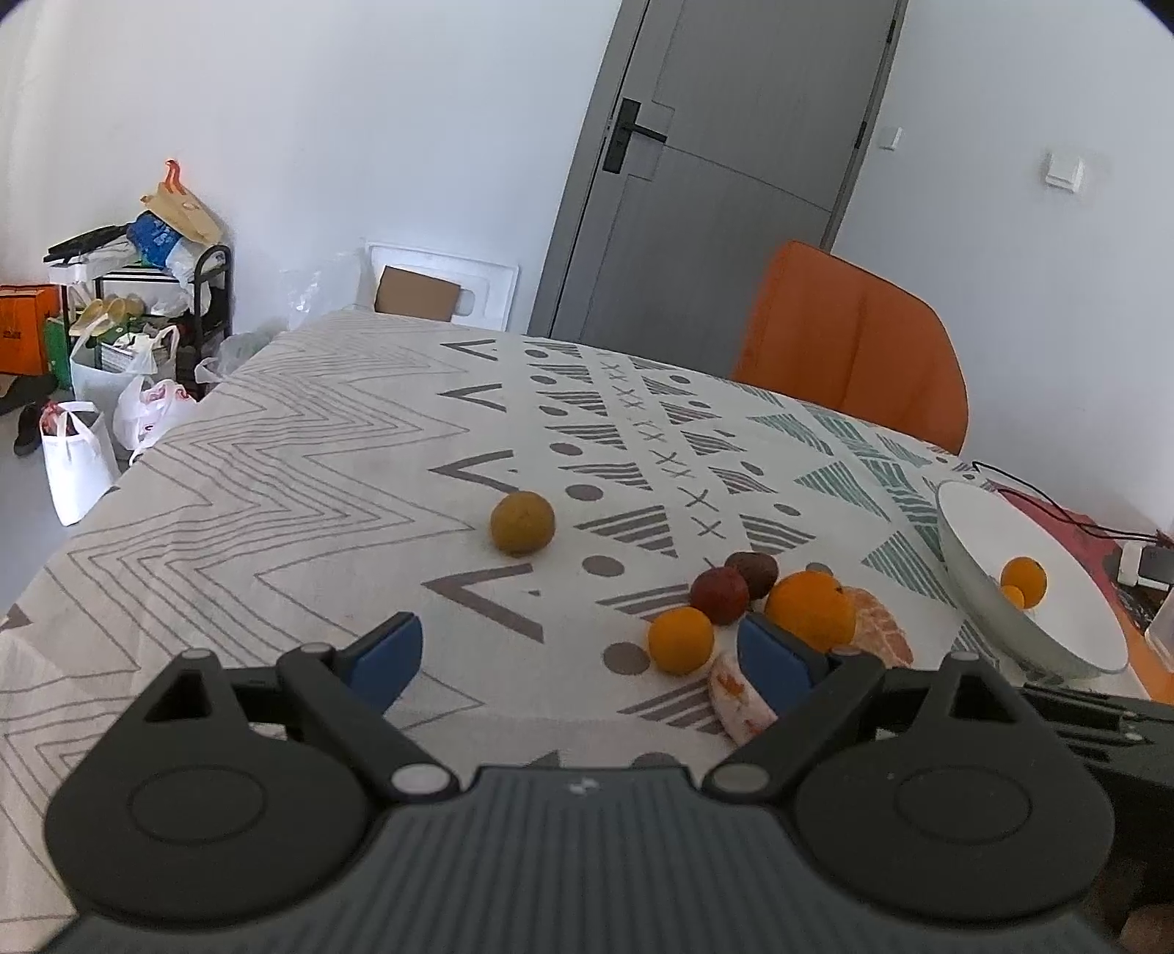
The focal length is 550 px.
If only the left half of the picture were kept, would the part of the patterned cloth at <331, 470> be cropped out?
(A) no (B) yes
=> A
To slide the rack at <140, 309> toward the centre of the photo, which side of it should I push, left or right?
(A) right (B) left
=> B
